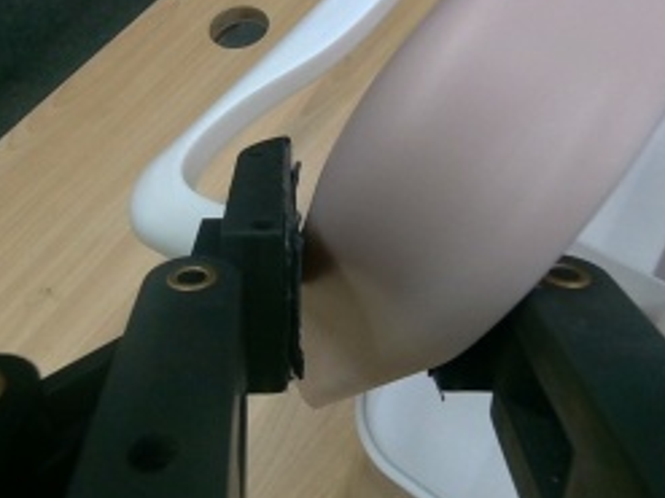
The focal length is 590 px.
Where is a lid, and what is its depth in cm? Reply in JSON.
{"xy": [529, 109], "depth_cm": 6.5}
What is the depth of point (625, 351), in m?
0.07
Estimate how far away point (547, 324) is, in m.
0.07
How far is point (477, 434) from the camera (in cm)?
20.8
